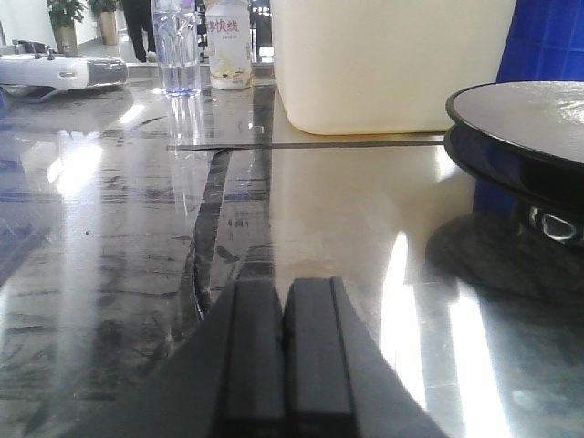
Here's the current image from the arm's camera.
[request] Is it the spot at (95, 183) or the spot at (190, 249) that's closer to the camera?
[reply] the spot at (190, 249)
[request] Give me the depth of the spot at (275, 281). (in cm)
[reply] 25.3 cm
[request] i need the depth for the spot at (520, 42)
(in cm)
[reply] 50.9 cm
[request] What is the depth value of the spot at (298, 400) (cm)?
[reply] 7.1 cm
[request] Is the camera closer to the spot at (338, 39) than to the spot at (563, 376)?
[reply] no
